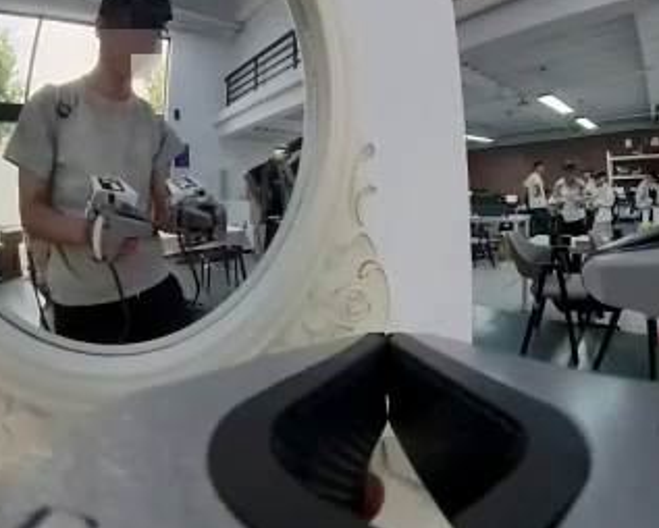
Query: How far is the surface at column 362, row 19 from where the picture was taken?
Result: 38.3cm.
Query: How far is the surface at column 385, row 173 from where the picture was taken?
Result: 46.1cm.
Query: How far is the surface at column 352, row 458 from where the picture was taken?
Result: 9.9cm.
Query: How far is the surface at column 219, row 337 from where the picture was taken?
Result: 33.4cm.
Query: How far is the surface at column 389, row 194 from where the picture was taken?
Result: 47.3cm.
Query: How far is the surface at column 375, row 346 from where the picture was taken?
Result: 10.4cm.
